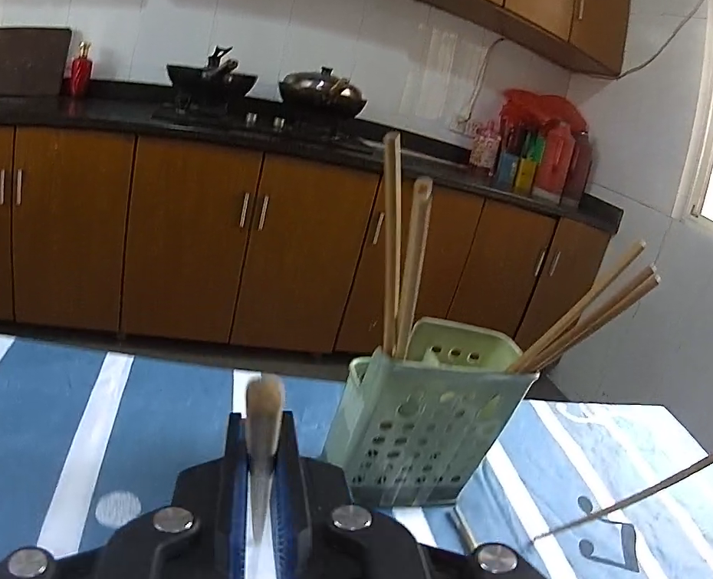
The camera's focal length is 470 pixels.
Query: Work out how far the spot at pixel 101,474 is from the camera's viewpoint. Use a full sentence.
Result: Measured from the camera, the spot at pixel 101,474 is 0.29 m away.
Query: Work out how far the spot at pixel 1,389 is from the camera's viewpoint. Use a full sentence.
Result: Measured from the camera, the spot at pixel 1,389 is 0.32 m away.
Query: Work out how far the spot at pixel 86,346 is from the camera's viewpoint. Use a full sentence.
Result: Measured from the camera, the spot at pixel 86,346 is 1.37 m away.
